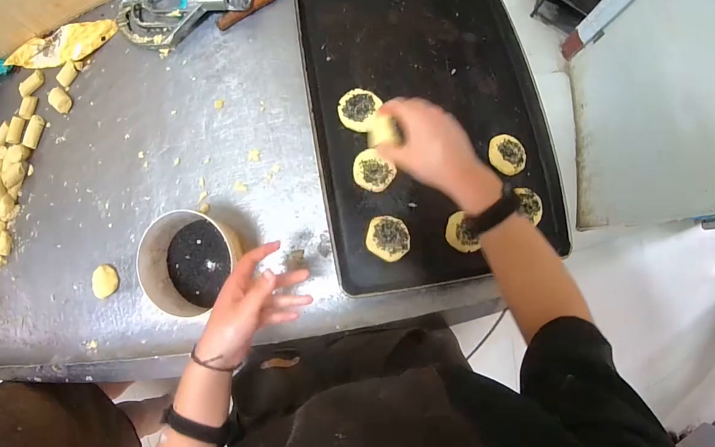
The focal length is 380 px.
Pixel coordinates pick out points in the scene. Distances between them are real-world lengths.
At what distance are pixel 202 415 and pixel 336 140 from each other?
0.441 metres

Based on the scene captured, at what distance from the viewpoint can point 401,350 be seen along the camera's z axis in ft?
1.409

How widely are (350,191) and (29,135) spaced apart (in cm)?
70.4

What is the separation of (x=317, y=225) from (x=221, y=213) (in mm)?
159

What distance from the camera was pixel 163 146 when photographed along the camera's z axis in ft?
1.951

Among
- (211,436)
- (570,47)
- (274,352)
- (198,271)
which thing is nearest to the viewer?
(211,436)

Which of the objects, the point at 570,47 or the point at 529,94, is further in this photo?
the point at 570,47

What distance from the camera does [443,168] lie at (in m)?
0.395

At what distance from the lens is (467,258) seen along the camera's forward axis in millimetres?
580

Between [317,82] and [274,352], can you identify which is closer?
[274,352]

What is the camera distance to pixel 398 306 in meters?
0.570

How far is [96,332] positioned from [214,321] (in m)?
0.416

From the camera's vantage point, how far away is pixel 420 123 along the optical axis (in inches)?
16.19

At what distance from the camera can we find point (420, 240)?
0.583 m

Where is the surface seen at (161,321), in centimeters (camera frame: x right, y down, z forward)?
(-33.6, 16.7, 57.3)

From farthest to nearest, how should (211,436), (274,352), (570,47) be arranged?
(570,47), (274,352), (211,436)

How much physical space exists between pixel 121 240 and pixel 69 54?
450mm

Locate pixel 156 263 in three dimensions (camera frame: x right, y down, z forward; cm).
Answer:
(-31.1, 6.0, 52.6)

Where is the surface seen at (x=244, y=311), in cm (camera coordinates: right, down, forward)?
(-11.1, 8.8, 35.7)

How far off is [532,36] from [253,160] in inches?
62.13

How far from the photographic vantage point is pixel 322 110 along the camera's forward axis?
1.968 ft

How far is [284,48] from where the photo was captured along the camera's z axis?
24.44 inches

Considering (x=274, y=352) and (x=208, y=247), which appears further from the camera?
(x=208, y=247)
